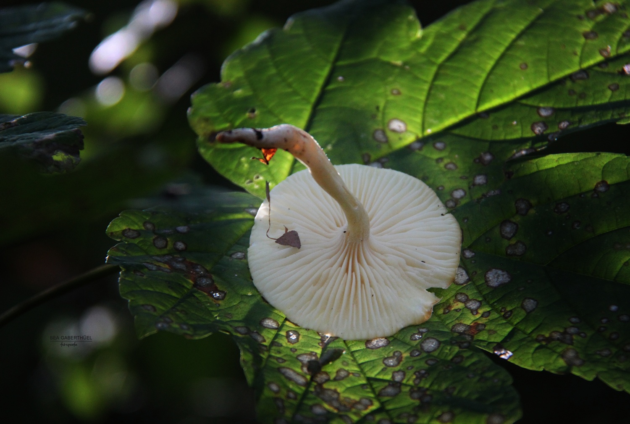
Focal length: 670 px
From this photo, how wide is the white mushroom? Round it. approximately 0.04 meters
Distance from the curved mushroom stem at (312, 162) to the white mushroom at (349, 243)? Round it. approximately 0.02 meters
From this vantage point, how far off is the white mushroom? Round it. approximately 0.15 meters
